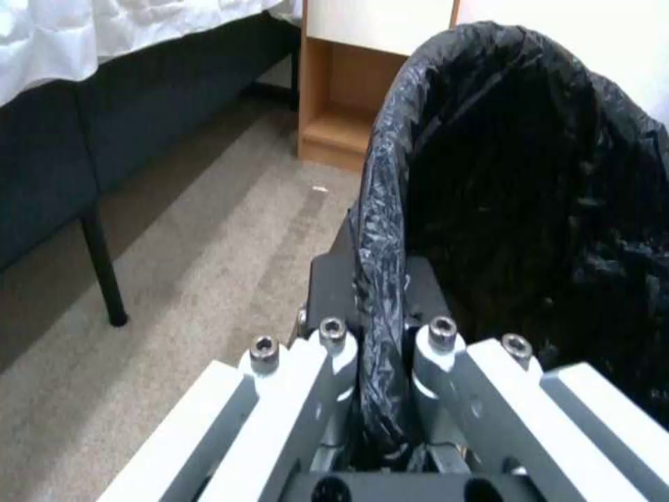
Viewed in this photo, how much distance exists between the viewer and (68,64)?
353 millimetres

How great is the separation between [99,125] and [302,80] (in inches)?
24.03

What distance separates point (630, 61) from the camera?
1079 mm

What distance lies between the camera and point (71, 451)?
0.46m

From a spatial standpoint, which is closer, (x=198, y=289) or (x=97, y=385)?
(x=97, y=385)

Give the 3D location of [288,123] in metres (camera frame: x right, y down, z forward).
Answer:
(-0.163, -0.351, 1.266)

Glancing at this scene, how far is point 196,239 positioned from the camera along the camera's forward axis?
0.78m

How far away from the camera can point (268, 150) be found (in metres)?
1.10

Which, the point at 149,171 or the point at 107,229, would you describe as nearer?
the point at 107,229

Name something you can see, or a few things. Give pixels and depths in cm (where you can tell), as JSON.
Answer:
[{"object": "trash bin", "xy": [515, 196]}, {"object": "bed leg", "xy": [105, 272], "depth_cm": 55.4}]

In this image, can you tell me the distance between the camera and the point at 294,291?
701mm

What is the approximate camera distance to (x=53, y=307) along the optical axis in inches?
23.92

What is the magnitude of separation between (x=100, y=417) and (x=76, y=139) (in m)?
0.29

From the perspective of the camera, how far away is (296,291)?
0.70 metres

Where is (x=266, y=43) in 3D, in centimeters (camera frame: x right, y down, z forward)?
(-18.5, -43.2, 94.9)

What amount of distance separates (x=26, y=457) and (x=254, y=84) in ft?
3.99

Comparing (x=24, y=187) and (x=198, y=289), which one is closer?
(x=24, y=187)

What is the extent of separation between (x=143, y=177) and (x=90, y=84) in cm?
52.2
